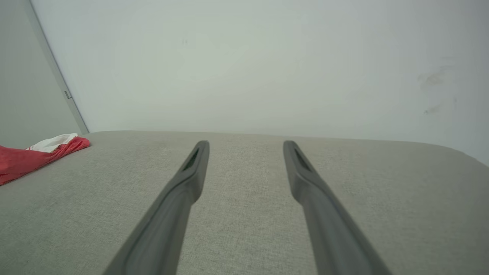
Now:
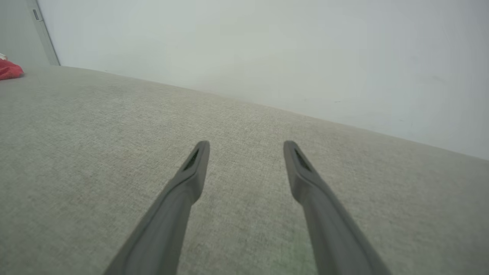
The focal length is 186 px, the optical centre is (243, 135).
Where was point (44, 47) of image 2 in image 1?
[75, 117]
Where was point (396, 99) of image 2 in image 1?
[337, 113]
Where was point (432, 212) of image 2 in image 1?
[328, 172]
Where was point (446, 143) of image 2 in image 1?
[379, 134]
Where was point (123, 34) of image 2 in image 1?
[142, 100]
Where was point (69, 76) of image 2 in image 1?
[123, 139]
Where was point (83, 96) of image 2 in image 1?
[146, 151]
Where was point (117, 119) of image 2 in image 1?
[175, 160]
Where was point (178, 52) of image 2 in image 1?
[185, 107]
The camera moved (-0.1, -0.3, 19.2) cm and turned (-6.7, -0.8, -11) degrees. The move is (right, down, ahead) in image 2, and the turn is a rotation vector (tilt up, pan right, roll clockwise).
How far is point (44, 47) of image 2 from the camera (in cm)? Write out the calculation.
Same point in image 1: (75, 117)
Lens distortion: too large to triangulate
Depth ≈ 66.3 cm
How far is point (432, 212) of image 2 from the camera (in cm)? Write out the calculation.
Same point in image 1: (328, 172)
Lens distortion: too large to triangulate
Depth ≈ 12.9 cm
